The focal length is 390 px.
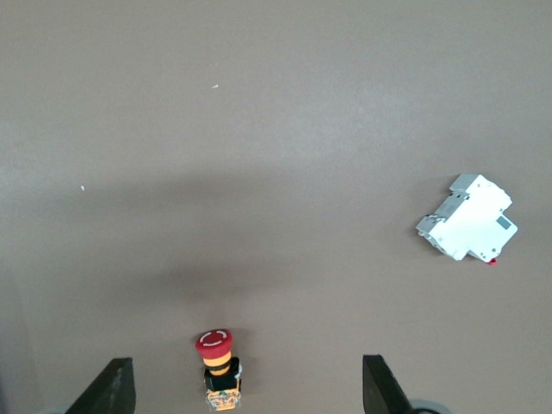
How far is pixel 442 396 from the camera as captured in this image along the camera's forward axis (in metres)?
0.428

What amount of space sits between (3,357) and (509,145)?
0.579 metres

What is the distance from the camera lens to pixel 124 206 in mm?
394

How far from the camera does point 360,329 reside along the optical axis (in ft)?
1.364

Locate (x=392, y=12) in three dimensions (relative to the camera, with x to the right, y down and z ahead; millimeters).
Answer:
(111, -185, 376)

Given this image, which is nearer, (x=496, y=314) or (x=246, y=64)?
(x=246, y=64)

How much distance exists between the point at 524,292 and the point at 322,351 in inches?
8.93

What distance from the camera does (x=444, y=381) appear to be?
42.6 cm

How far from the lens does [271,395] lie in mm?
424

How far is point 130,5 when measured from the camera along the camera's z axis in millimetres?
370

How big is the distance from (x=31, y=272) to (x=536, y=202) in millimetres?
531

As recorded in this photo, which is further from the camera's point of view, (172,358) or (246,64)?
(172,358)

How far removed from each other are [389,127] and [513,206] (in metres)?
0.155

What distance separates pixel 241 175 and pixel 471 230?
0.748 ft

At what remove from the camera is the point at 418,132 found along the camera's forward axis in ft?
1.283

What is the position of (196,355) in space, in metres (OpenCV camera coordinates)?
(-0.087, 0.161, 0.416)

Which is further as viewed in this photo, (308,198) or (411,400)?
(411,400)

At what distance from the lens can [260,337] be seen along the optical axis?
41.5 cm

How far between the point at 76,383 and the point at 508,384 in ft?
1.578

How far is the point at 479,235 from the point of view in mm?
370

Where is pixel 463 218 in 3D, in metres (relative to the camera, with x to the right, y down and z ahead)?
(0.177, 0.011, 0.368)
